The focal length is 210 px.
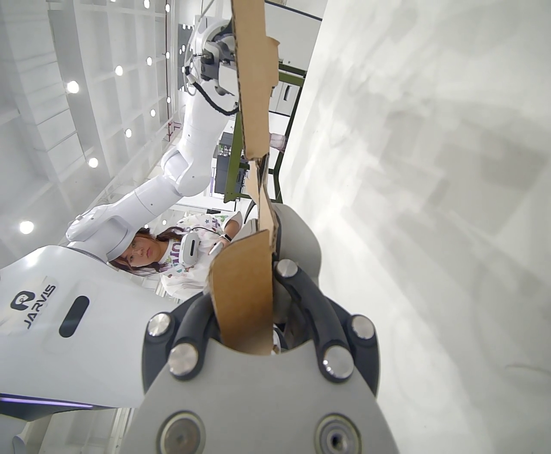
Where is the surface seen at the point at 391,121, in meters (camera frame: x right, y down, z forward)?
(0.128, -0.104, 0.215)

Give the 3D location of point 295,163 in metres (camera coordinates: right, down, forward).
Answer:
(0.063, -0.143, 0.553)

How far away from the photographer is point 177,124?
630.0 cm

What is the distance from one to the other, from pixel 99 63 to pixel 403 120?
5.833 metres

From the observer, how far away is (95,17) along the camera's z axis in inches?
130.65

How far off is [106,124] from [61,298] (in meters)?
5.666

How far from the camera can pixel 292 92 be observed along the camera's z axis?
1429mm

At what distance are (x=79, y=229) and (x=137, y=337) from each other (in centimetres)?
30.2

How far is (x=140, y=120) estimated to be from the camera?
533.7cm

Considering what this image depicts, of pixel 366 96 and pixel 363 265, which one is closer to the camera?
pixel 363 265

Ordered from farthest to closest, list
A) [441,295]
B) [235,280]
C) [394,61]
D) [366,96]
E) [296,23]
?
[296,23], [366,96], [394,61], [441,295], [235,280]

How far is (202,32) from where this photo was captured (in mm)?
287

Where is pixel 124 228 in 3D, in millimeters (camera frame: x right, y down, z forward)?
(-394, 32, 532)

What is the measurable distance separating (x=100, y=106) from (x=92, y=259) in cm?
544.8

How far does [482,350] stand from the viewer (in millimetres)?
109

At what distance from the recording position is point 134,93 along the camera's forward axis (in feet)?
15.890

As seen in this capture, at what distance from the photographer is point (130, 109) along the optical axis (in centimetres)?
484.5

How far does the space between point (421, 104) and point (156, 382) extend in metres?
0.255

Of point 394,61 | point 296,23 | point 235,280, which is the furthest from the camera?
point 296,23

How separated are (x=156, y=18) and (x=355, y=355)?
7.381 meters

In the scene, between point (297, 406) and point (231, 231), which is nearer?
point (297, 406)

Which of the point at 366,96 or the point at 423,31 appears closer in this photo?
the point at 423,31

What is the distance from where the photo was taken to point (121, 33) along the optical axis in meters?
3.933
